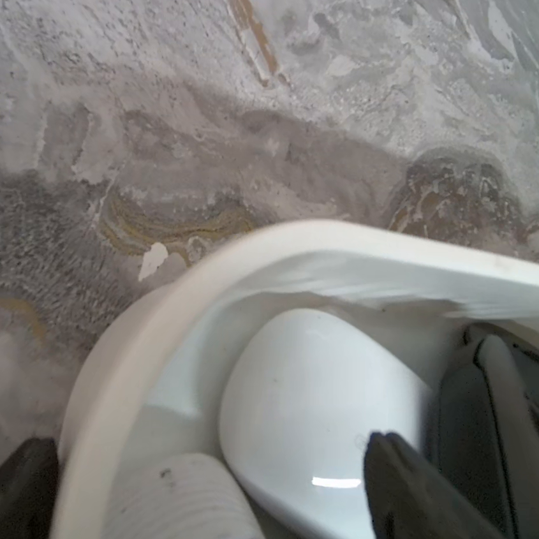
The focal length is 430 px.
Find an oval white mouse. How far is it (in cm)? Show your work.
Position in the image: (319, 388)
Edge pixels: (277, 518), (385, 348)
Apparent size = √((385 − 277)² + (518 − 348)²) = 201 px
Physical size ≈ 5.8 cm
Distance from the camera = focal length × physical size ÷ apparent size = 430 × 5.8 ÷ 201 = 12.4 cm
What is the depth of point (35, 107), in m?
0.123
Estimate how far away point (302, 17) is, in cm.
17.6
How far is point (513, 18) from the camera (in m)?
0.258
